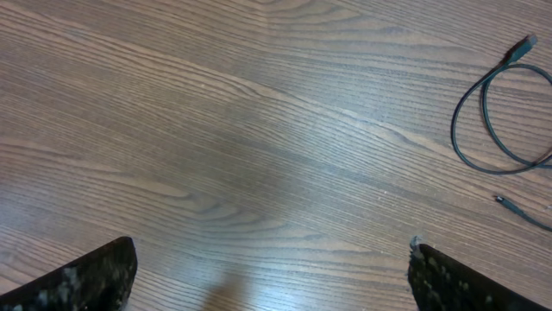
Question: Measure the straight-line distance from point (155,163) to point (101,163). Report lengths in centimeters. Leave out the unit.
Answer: 7.3

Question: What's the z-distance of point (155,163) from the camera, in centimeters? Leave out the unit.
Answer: 36.8

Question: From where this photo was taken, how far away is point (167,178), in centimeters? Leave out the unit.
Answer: 36.9

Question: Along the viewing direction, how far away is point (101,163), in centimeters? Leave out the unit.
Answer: 36.9

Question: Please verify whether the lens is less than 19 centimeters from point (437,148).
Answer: no

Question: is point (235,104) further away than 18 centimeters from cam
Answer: yes

